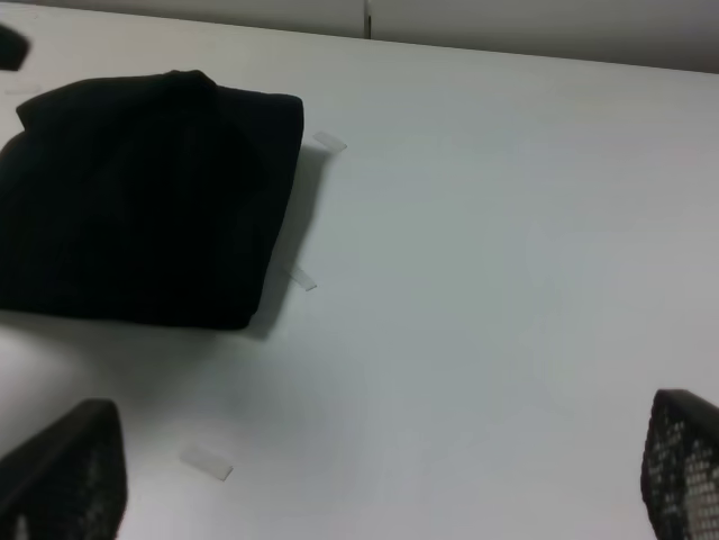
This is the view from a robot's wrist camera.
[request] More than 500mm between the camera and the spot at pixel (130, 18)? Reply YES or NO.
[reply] YES
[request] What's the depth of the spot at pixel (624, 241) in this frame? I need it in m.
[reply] 0.510m or so.
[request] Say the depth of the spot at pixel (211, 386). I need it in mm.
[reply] It's 427mm away.
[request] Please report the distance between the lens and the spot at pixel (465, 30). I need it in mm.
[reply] Roughly 672mm from the viewpoint.
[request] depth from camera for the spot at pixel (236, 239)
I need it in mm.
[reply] I'd estimate 467mm.
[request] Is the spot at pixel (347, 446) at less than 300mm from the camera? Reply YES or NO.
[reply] NO
